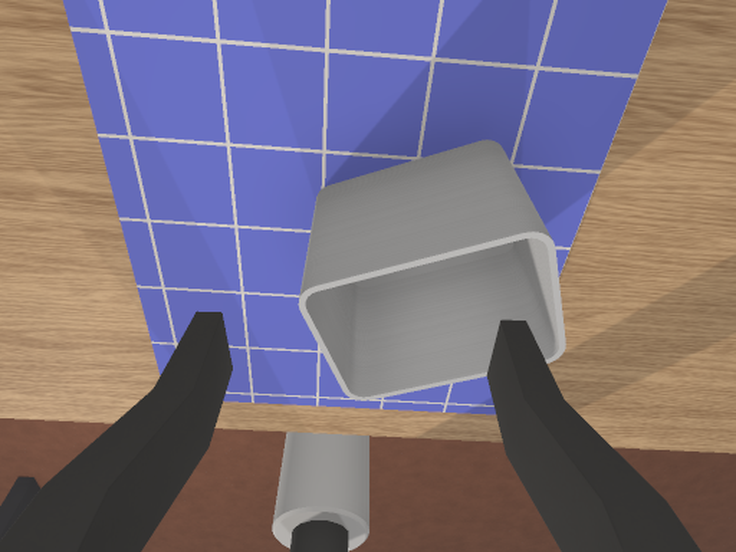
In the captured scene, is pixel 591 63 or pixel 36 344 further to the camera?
pixel 36 344

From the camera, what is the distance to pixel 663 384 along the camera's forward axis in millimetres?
366

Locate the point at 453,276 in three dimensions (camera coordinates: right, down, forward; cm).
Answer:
(4.9, 0.0, 28.6)

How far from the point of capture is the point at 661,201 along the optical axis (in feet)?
0.899

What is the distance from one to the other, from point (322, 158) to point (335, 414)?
21.4 cm

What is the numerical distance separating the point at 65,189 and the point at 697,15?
320mm

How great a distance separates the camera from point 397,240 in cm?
20.3

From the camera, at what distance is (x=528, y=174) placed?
261mm

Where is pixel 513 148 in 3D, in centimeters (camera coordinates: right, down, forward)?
(7.4, -6.5, 25.3)

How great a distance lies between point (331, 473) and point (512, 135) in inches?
13.63

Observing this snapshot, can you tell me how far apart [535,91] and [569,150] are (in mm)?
38

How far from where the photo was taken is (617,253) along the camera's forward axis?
295 mm

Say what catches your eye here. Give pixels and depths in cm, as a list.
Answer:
- bin (436,299): 27.6 cm

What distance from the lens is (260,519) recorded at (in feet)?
6.587

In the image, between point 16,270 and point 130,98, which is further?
point 16,270

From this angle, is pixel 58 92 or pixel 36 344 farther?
pixel 36 344

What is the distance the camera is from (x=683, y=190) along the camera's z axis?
0.885 feet

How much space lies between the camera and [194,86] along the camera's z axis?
0.768 feet
